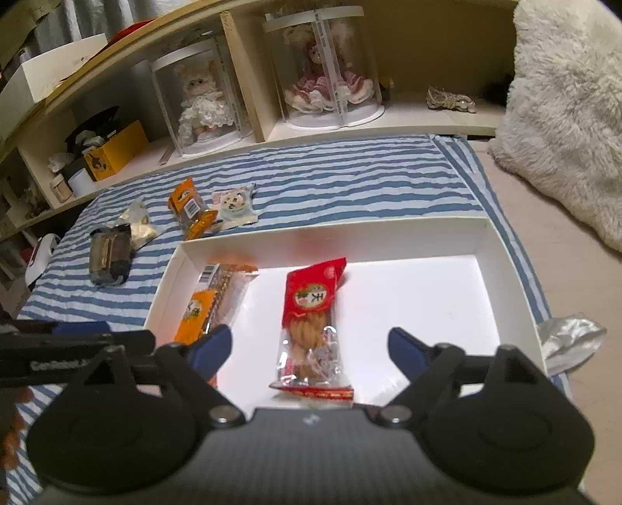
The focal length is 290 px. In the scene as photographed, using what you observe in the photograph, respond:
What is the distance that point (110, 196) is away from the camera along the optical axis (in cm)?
49.4

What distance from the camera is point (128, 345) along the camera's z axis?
0.498 feet

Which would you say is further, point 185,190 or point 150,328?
point 185,190

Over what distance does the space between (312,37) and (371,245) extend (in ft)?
1.390

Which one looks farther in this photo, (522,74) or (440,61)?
(440,61)

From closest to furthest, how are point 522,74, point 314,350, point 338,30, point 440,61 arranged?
point 314,350 < point 522,74 < point 338,30 < point 440,61

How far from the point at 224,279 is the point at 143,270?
0.150m

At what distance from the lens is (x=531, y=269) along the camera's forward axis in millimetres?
243

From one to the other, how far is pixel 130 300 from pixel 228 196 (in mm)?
183

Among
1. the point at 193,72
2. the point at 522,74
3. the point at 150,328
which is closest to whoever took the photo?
the point at 150,328

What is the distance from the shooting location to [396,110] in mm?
487

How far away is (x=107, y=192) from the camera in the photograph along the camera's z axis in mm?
507

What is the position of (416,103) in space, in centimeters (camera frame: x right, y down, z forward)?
(21.7, -33.1, 50.0)

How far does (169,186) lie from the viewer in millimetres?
449

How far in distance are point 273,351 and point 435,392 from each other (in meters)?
0.196

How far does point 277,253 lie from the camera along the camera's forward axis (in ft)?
0.946

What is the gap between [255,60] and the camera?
40.2 cm

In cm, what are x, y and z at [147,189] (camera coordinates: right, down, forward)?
(-30.3, -13.8, 46.2)

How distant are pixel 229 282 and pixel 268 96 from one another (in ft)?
1.246

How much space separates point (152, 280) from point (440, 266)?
0.327 metres

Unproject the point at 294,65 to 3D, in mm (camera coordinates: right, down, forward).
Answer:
(-30, -377, 453)

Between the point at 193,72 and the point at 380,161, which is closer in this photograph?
the point at 380,161

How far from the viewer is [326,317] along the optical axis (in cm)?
21.9
